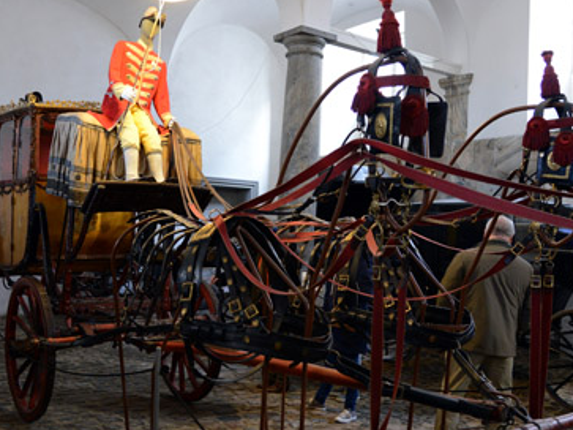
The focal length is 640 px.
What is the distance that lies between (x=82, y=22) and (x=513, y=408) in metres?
9.88

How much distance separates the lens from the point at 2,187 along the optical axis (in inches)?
221

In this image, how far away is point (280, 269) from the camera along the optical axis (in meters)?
2.75

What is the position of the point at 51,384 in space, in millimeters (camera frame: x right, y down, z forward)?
(-1644, 1186, 4357)

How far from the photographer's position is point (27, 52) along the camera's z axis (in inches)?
392

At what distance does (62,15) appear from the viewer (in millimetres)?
10286

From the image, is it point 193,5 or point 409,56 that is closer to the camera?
point 409,56

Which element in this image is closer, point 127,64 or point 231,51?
point 127,64

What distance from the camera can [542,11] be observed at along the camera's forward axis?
1114cm

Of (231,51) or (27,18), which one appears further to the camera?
(231,51)

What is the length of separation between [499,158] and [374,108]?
9091mm

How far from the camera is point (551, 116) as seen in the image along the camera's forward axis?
11325 millimetres

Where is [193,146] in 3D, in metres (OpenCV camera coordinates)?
(-0.77, -0.57, 5.26)

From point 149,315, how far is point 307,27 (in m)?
5.68

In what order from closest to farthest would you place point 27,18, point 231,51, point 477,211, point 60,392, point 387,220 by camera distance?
point 387,220, point 477,211, point 60,392, point 27,18, point 231,51

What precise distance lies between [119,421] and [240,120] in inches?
395

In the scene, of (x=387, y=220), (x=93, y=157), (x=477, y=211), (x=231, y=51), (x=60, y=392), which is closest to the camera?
(x=387, y=220)

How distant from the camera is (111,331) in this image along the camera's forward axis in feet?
12.8

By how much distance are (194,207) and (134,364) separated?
3.65 meters

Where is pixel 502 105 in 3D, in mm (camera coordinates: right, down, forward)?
(3733, -1901, 11398)

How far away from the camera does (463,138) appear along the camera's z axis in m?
11.4

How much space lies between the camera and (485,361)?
4555mm

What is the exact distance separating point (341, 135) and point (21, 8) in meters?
7.16
